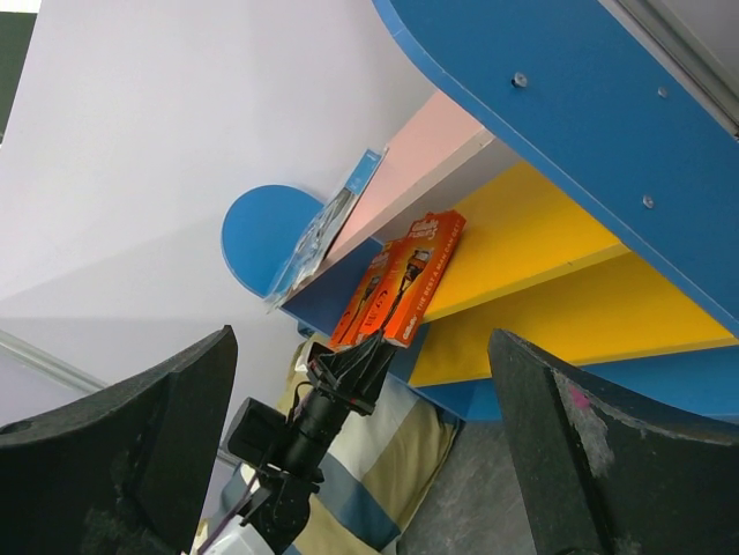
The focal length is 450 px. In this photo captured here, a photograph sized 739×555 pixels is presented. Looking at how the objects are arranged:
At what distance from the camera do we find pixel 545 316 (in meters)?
0.554

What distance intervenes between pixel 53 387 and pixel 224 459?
16.58 inches

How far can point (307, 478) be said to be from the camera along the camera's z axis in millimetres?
547

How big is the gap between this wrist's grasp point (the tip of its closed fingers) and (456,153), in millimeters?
203

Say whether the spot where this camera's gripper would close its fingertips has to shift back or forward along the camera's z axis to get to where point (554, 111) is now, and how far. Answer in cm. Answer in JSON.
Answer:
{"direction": "forward", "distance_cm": 14.9}

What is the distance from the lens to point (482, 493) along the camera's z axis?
67.8 centimetres

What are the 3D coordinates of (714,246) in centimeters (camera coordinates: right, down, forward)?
(26.8, -2.4, 34.5)

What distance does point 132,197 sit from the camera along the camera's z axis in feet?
2.684

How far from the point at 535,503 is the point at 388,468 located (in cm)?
70.0

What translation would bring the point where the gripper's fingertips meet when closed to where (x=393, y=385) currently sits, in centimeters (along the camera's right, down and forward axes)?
(5.0, 17.7, 68.8)

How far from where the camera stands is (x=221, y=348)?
135 mm

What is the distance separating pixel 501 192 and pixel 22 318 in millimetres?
1029

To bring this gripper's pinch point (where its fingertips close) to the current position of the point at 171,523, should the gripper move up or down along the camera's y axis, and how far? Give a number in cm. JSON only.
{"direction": "down", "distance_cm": 3.5}

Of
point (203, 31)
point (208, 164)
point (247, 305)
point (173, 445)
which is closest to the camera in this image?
point (173, 445)

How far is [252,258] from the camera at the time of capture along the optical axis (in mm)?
701

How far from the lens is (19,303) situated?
0.953m

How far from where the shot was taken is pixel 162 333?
0.975 metres

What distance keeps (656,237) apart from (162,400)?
332 millimetres

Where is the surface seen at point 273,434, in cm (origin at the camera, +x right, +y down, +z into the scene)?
(-11.3, 18.6, 54.0)

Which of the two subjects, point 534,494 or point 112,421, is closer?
point 112,421

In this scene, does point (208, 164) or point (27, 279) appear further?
point (27, 279)

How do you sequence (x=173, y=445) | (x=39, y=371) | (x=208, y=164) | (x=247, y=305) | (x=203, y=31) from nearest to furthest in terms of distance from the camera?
(x=173, y=445) → (x=203, y=31) → (x=208, y=164) → (x=247, y=305) → (x=39, y=371)

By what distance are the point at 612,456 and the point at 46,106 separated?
0.933 metres

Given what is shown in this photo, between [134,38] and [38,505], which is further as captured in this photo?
[134,38]

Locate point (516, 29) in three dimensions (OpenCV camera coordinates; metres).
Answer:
(0.101, -0.169, 0.304)

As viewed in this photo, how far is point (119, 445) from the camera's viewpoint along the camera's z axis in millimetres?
80

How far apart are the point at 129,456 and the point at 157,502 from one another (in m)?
0.017
